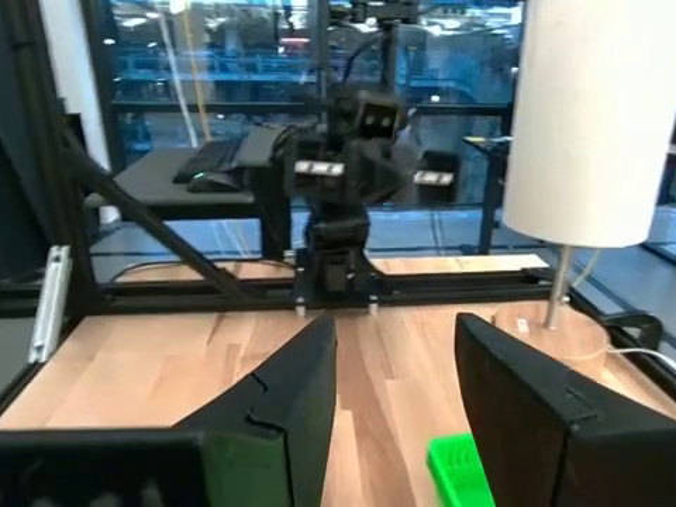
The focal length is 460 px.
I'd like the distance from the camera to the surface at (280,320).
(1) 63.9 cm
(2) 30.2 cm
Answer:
1
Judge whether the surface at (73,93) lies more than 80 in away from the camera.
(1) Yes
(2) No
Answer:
1
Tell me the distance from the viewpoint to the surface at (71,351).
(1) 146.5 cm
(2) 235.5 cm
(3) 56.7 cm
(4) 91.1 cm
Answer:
3
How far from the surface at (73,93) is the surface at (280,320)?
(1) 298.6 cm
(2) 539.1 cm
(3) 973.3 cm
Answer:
1
